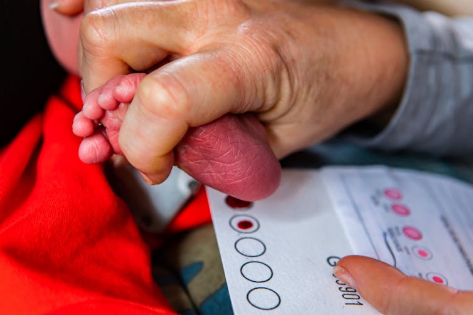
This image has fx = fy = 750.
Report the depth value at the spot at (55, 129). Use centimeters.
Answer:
32.3 cm from the camera.
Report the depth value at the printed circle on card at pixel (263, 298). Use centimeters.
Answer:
27.2 cm from the camera.
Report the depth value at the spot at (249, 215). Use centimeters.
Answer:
31.9 cm from the camera.
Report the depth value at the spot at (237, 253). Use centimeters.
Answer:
29.2 cm from the camera.
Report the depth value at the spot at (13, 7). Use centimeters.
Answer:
33.1 cm from the camera.
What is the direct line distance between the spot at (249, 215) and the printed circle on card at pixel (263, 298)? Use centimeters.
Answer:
roughly 5.4 cm
